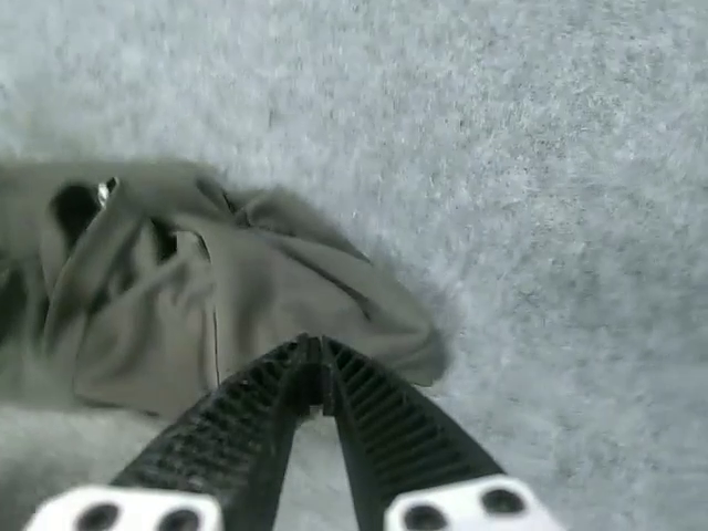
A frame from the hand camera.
(1) I want to know how far the spot at pixel column 604, row 387 is from the camera. Answer in a sentence.
Solution: The estimated depth of the spot at pixel column 604, row 387 from the camera is 0.227 metres.
(2) Which has the larger depth value, the spot at pixel column 179, row 461 or the spot at pixel column 575, row 417? Answer in a sentence.
Solution: For the spot at pixel column 179, row 461 versus the spot at pixel column 575, row 417, the deeper object is the spot at pixel column 575, row 417.
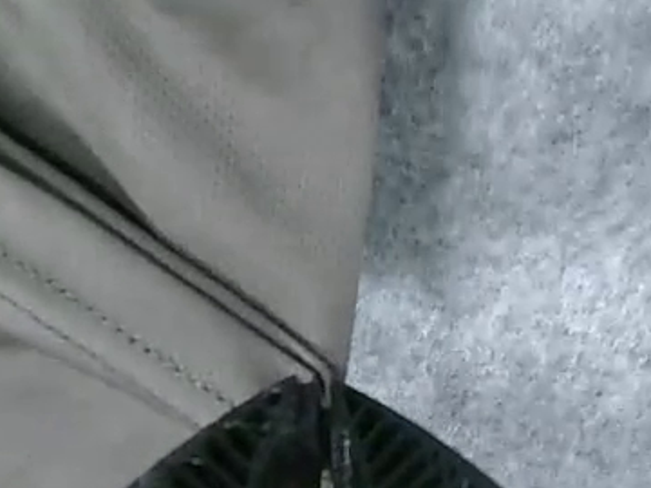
(3) I want to know how far the spot at pixel column 443, row 385 is from the camera. Answer in a sentence.
Solution: The estimated depth of the spot at pixel column 443, row 385 from the camera is 0.168 metres.
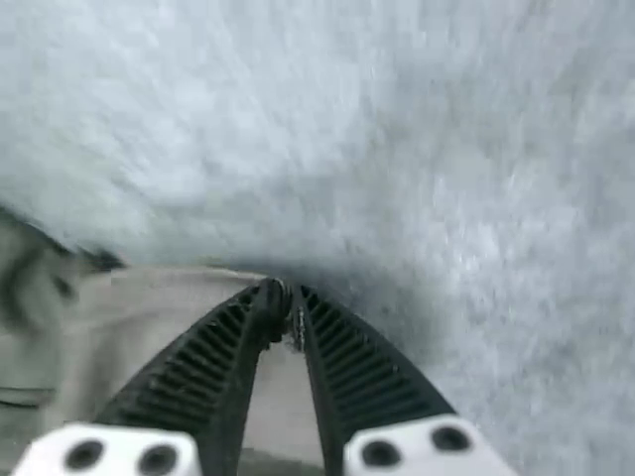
(4) I want to know how far the spot at pixel column 617, row 166 is from the camera. Answer in a sentence.
Solution: The estimated depth of the spot at pixel column 617, row 166 from the camera is 0.146 metres.
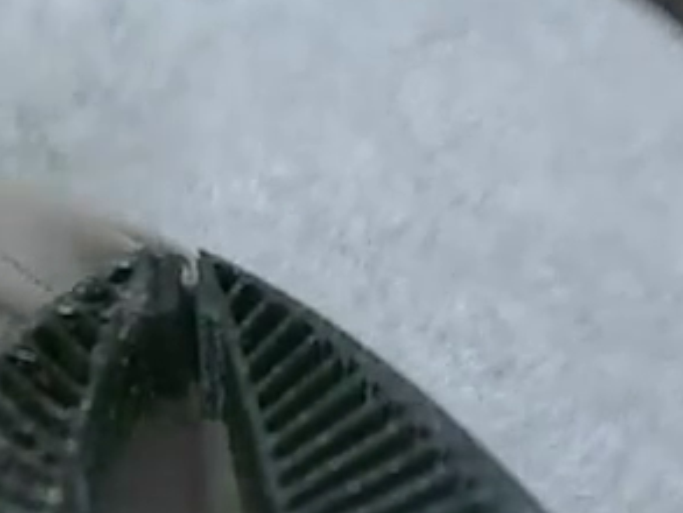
(5) I want to know how far the spot at pixel column 264, row 110 is from the camera. Answer in a sentence.
Solution: The estimated depth of the spot at pixel column 264, row 110 from the camera is 0.425 metres.
